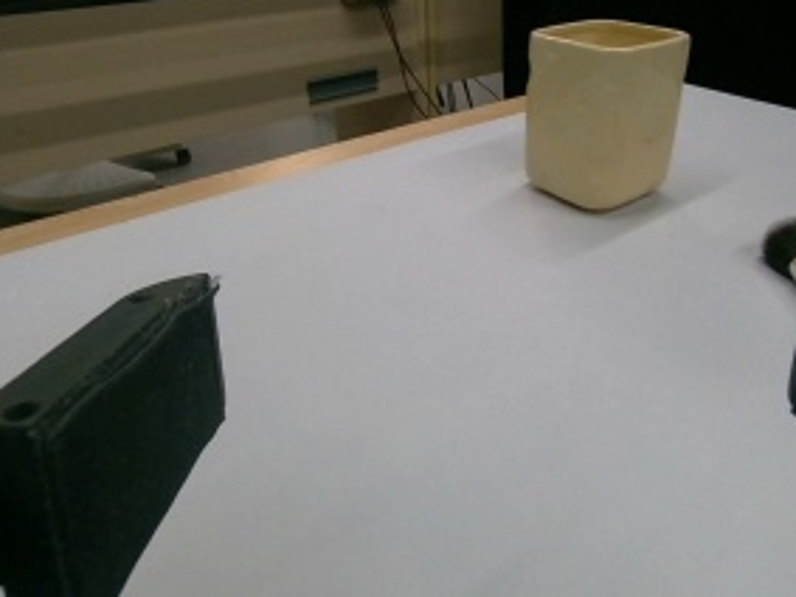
I'm about to grab the cup. How wide is it in m? Answer in JSON.
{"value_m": 0.10}
